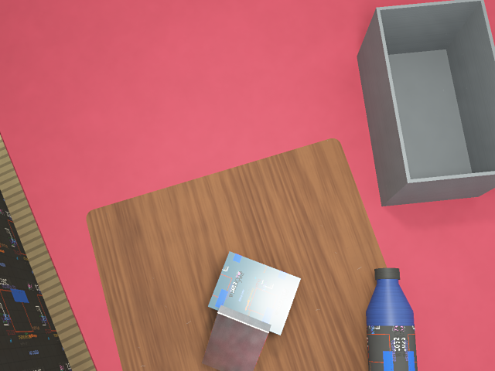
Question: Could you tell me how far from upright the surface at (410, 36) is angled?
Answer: about 0°

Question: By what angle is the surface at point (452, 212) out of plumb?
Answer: about 90°

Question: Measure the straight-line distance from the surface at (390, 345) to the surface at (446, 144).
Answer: about 0.29 meters

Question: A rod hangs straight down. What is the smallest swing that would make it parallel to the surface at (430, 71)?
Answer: about 90°

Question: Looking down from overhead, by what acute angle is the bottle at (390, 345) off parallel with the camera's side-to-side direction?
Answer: about 90°

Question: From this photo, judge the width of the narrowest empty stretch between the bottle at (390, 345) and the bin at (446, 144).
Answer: about 0.08 meters

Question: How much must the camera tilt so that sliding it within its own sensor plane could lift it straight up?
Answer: about 76°

